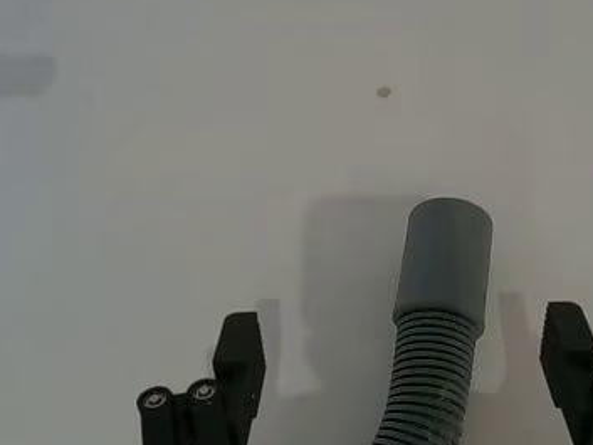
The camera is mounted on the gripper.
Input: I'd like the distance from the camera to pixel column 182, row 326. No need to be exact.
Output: about 0.23 m
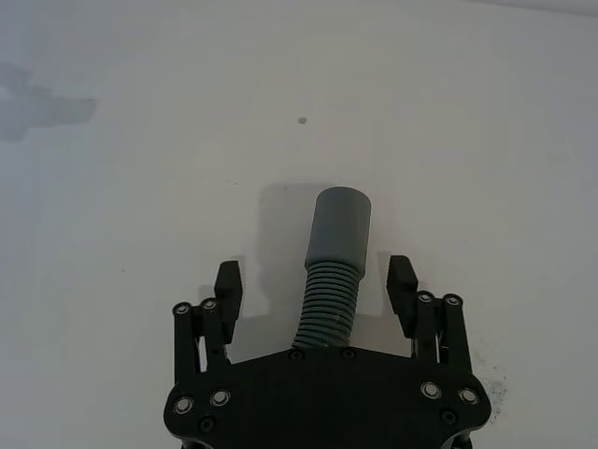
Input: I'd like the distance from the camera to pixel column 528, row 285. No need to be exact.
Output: about 0.16 m
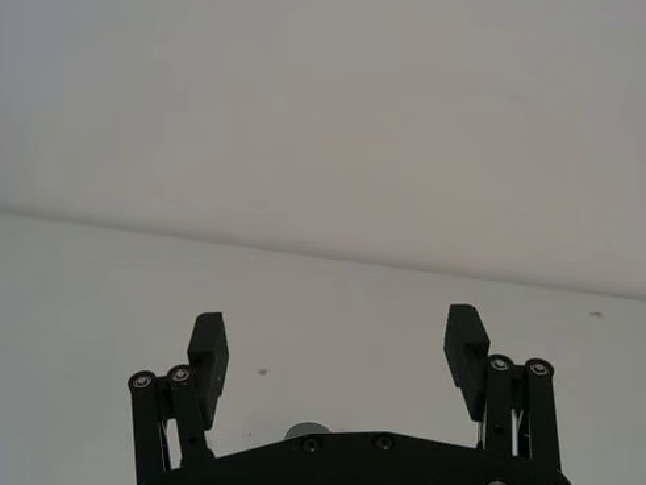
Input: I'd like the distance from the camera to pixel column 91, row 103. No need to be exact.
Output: about 0.47 m
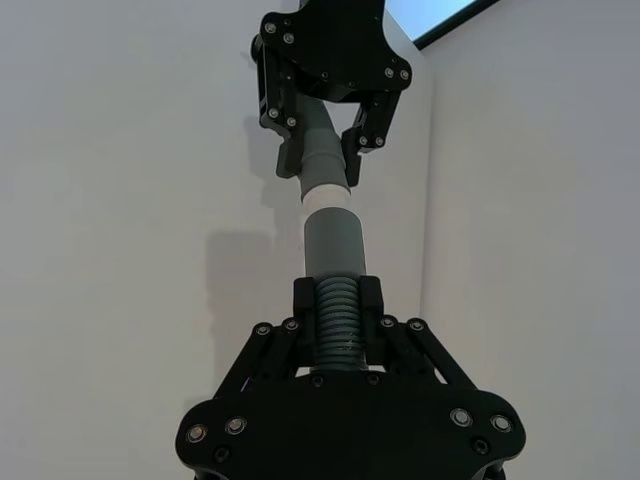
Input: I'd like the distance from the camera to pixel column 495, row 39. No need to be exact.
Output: about 0.61 m
